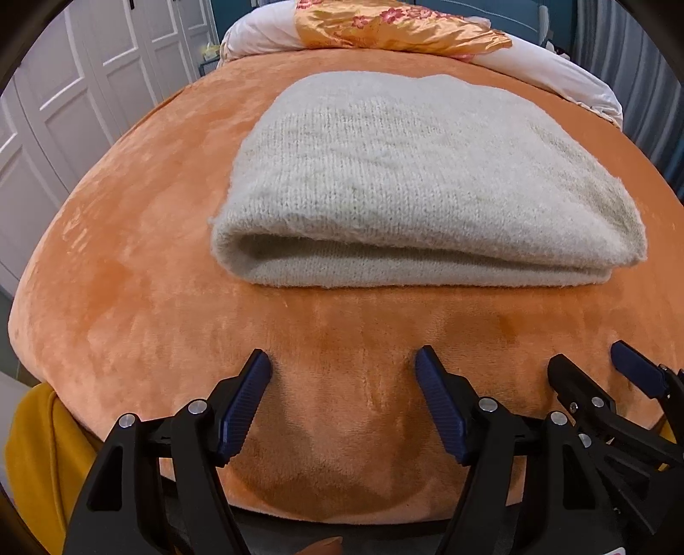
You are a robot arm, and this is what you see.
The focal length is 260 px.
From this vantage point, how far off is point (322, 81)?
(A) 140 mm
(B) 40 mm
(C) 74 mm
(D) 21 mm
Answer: A
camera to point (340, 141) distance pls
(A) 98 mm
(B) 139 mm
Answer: A
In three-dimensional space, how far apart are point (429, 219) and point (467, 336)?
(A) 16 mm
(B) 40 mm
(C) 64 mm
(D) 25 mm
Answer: C
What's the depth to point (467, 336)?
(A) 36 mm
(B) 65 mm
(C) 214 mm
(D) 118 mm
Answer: D
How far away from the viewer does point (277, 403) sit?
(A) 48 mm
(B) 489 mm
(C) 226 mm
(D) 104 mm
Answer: D
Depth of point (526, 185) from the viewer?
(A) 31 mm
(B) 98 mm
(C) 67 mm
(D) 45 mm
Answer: B
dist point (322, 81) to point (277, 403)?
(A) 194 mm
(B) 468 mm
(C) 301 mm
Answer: A
